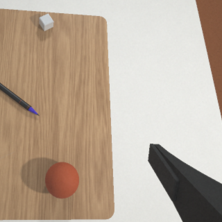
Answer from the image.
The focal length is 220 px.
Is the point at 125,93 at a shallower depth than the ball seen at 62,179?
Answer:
no
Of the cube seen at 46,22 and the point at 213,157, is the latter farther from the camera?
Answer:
yes
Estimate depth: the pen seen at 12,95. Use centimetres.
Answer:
about 38.0 cm
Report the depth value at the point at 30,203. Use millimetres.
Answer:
about 365 mm
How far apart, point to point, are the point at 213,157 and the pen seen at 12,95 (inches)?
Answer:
about 16.1 in
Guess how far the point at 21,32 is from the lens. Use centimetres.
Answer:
about 42.0 cm
